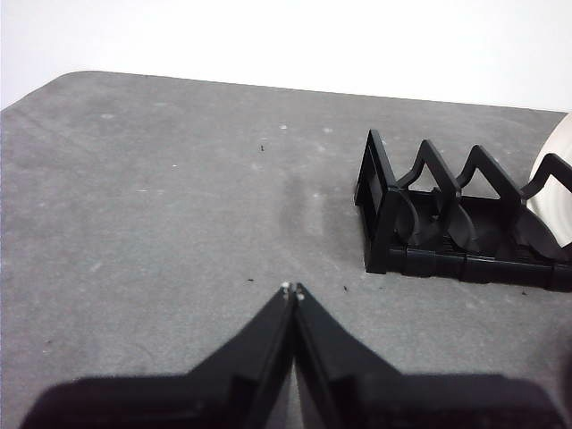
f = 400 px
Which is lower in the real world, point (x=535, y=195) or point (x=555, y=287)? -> Point (x=555, y=287).
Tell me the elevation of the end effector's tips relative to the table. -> 118 mm.
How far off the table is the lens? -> 213 mm.
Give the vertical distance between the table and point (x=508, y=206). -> 61 mm.
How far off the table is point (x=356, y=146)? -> 0 mm.
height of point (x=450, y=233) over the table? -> 22 mm.
